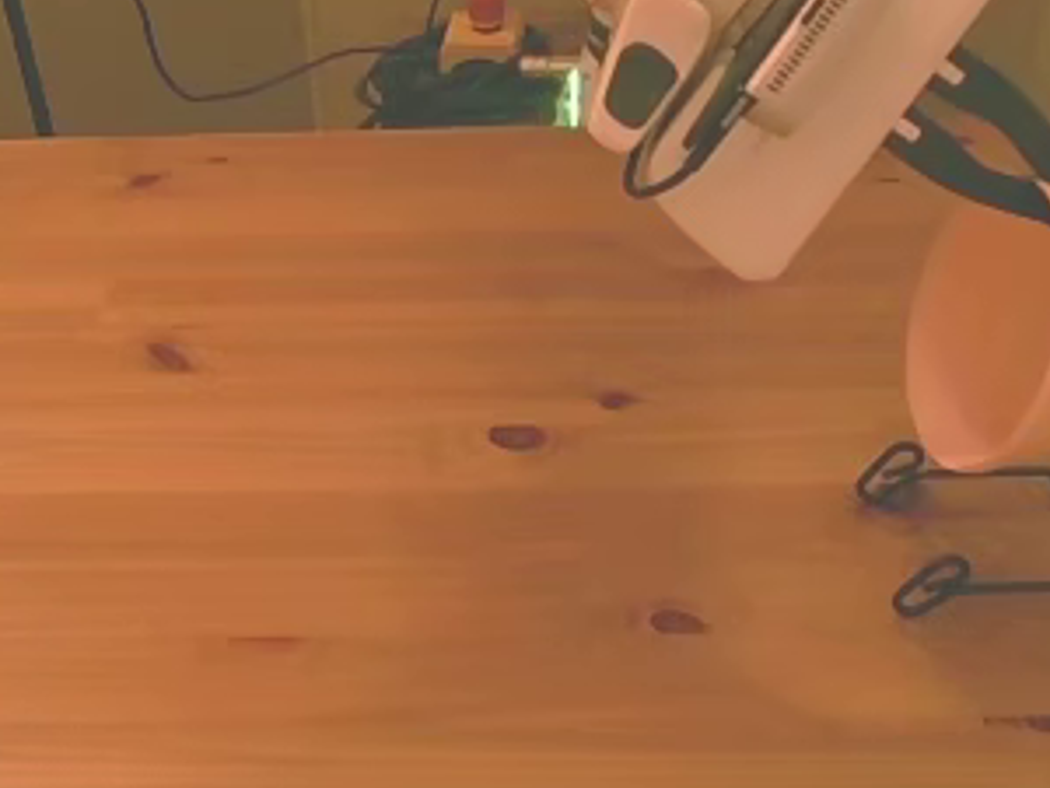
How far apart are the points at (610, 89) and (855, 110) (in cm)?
9.7
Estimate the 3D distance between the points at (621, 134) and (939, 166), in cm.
12.9
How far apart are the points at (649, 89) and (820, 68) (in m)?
0.069
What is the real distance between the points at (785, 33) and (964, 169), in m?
0.091
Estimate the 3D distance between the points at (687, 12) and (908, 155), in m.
0.111
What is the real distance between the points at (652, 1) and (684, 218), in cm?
8.9
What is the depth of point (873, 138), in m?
0.545
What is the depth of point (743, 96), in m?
0.548
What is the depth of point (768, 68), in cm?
54.5
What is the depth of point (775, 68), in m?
0.545
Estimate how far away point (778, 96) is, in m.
0.547
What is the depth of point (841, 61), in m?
0.539
